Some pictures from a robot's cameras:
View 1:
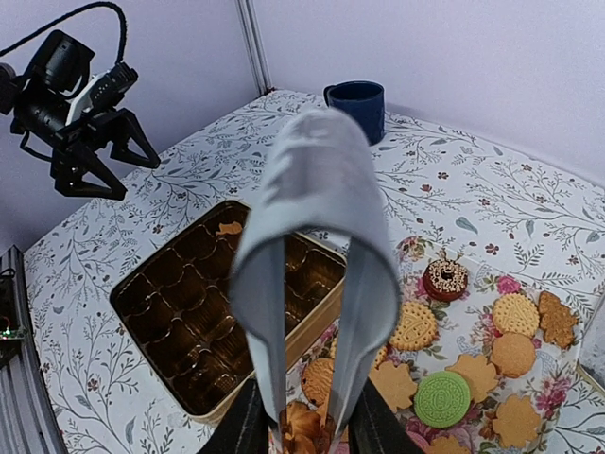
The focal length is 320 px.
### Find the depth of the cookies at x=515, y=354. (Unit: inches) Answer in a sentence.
The z-distance from the camera to the cookies at x=515, y=354 is 8.3 in.

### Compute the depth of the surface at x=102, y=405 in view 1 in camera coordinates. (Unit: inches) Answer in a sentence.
The distance from the camera to the surface at x=102, y=405 in view 1 is 9.8 in.

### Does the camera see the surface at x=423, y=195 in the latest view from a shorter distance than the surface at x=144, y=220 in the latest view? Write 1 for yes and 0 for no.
1

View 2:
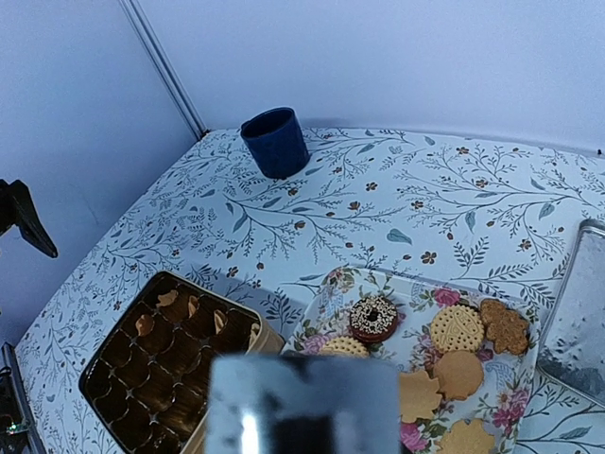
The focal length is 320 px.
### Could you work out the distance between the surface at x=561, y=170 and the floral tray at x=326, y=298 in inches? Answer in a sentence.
The surface at x=561, y=170 and the floral tray at x=326, y=298 sit about 13.6 in from each other.

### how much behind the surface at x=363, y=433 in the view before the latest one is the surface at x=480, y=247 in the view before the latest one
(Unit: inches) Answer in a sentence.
The distance from the camera to the surface at x=480, y=247 in the view before the latest one exceeds that to the surface at x=363, y=433 in the view before the latest one by 10.2 in.

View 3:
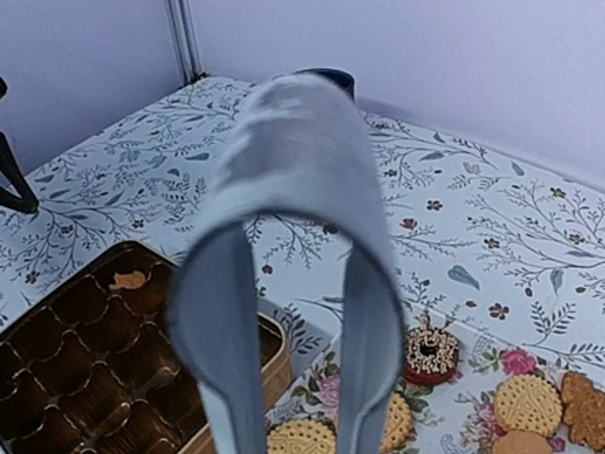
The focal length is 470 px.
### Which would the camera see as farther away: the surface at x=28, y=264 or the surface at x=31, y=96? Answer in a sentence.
Of the surface at x=28, y=264 and the surface at x=31, y=96, the one with the larger depth is the surface at x=31, y=96.

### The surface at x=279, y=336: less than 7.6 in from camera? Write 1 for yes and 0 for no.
0

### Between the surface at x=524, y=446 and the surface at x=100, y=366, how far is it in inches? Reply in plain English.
Straight-line distance, the surface at x=100, y=366 to the surface at x=524, y=446: 10.6 in.

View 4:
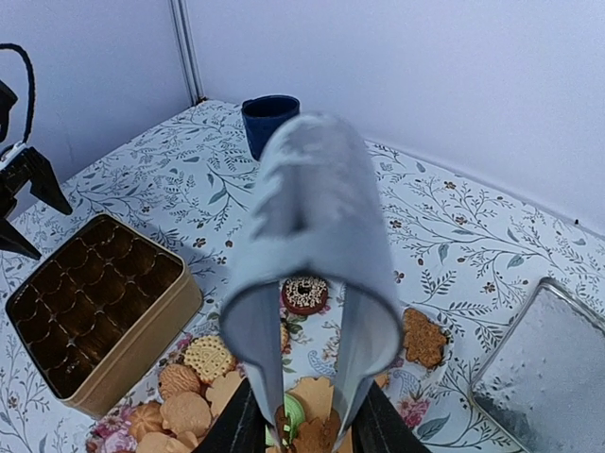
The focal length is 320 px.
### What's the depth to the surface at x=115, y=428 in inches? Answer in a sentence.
Seen from the camera, the surface at x=115, y=428 lies at a depth of 8.4 in.

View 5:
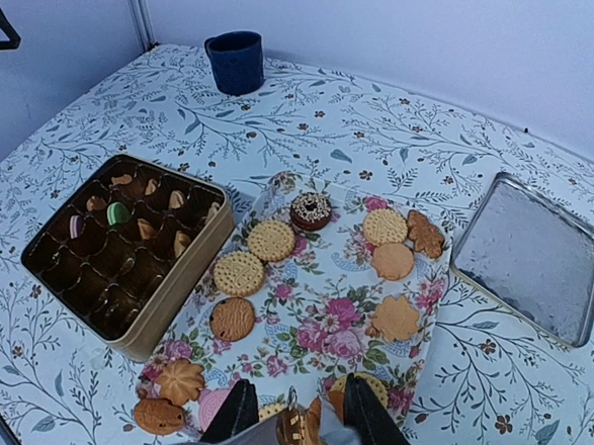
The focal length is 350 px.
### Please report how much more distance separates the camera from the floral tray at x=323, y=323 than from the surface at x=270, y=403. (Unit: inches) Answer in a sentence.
Along the depth axis, the floral tray at x=323, y=323 lies beyond the surface at x=270, y=403 by 1.7 in.

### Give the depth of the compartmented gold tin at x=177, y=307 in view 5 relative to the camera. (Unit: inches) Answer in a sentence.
Looking through the camera, the compartmented gold tin at x=177, y=307 in view 5 is about 11.6 in away.

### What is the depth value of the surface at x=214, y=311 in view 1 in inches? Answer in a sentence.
The camera depth at the surface at x=214, y=311 in view 1 is 11.0 in.

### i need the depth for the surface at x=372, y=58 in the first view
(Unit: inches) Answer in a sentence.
Looking through the camera, the surface at x=372, y=58 in the first view is about 21.9 in away.

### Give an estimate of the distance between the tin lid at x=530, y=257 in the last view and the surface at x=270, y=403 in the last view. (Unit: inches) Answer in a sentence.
distance from the tin lid at x=530, y=257 in the last view to the surface at x=270, y=403 in the last view is roughly 12.3 in

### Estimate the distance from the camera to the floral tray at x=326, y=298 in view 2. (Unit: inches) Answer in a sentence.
The camera sees the floral tray at x=326, y=298 in view 2 at a depth of 12.5 in.

